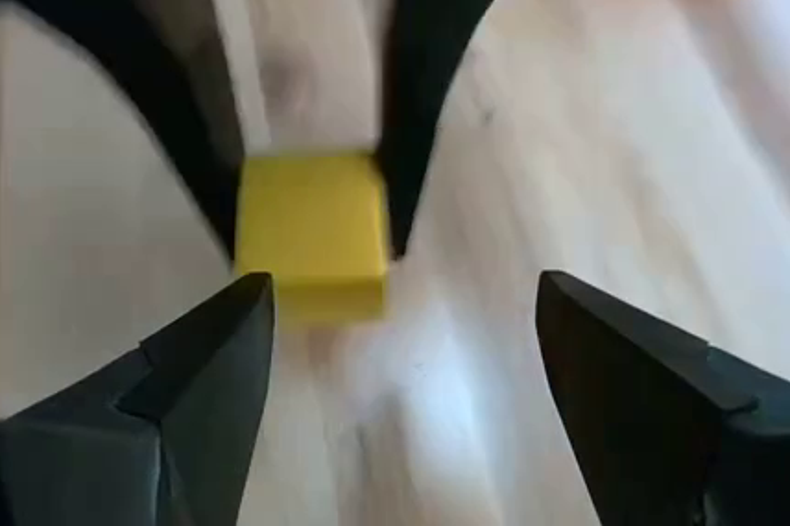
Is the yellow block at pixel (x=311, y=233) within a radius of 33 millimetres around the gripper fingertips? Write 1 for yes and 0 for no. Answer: 1
